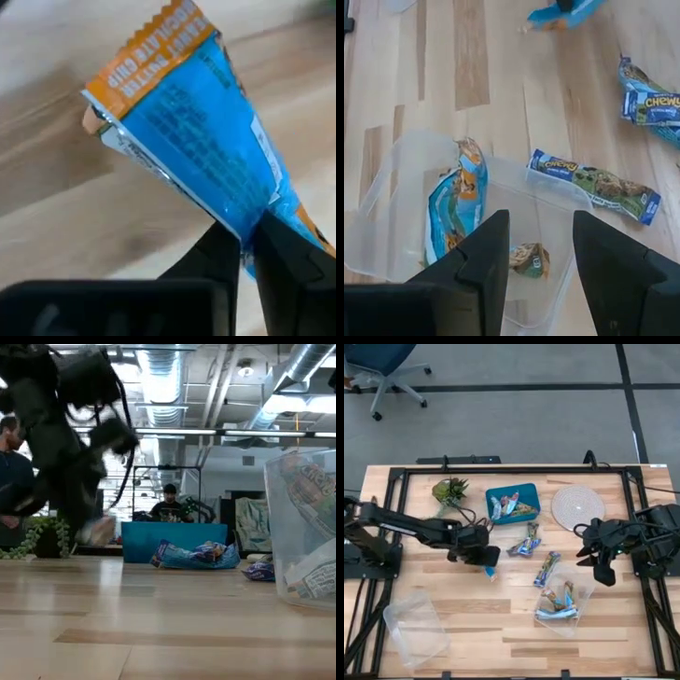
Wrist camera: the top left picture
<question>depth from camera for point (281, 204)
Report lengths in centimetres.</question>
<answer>9.6 cm.</answer>
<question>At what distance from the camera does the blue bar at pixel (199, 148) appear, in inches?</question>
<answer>3.1 in.</answer>
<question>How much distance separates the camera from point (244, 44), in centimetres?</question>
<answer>12.1 cm.</answer>
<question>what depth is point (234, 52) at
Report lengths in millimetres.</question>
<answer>121 mm.</answer>
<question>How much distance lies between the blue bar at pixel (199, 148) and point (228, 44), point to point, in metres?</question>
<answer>0.062 m.</answer>
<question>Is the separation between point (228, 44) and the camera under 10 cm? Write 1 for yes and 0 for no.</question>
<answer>0</answer>
